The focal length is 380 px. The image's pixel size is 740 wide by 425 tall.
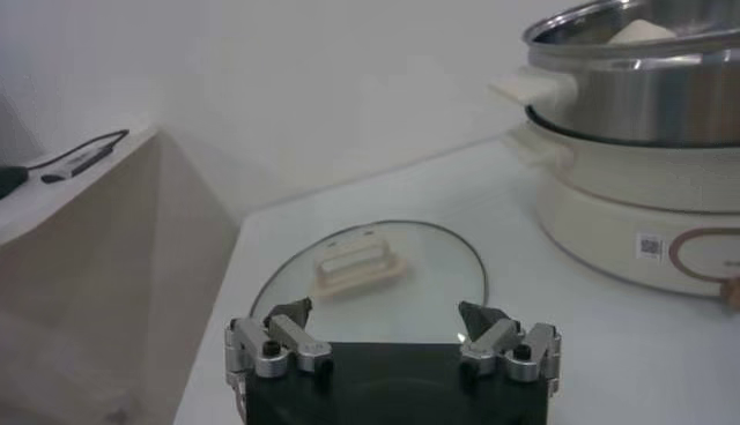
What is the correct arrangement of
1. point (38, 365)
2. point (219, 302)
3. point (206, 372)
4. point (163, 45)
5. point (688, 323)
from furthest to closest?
point (38, 365)
point (163, 45)
point (219, 302)
point (206, 372)
point (688, 323)

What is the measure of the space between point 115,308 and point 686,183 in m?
0.969

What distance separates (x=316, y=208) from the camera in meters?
0.665

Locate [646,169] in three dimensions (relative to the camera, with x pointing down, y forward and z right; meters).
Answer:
(-0.035, 0.292, 0.213)

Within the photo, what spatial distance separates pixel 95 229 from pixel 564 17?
0.835m

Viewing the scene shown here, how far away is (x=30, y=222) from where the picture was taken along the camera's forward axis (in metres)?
0.370

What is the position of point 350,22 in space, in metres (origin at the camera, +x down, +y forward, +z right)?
(-0.301, 0.595, -0.033)

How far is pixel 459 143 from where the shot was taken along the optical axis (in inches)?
27.84

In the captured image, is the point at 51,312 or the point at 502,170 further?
the point at 51,312

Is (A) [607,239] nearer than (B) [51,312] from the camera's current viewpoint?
Yes

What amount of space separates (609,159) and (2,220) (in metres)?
0.559

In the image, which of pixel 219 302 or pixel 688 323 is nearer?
pixel 688 323

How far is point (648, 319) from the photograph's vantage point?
328 mm

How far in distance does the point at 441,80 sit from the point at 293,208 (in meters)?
0.343

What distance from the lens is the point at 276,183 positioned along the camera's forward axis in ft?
2.329

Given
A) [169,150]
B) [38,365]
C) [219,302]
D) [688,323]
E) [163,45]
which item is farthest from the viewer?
[38,365]

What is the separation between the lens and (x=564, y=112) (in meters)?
0.326

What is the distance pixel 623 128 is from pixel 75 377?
45.63 inches

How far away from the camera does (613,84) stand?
0.277 m

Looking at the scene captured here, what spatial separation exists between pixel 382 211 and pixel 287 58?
291 mm

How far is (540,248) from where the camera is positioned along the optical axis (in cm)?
43.5

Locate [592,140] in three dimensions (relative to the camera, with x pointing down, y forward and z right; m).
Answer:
(-0.060, 0.309, 0.181)

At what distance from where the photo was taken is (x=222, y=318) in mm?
478
